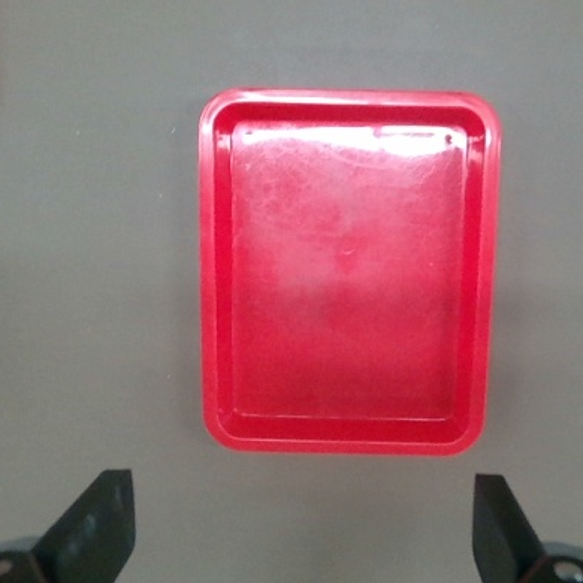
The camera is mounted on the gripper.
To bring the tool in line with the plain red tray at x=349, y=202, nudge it right.
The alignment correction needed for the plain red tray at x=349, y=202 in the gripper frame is 16 millimeters to the right and 84 millimeters up.
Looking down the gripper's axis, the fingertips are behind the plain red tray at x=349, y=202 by 389 millimeters.
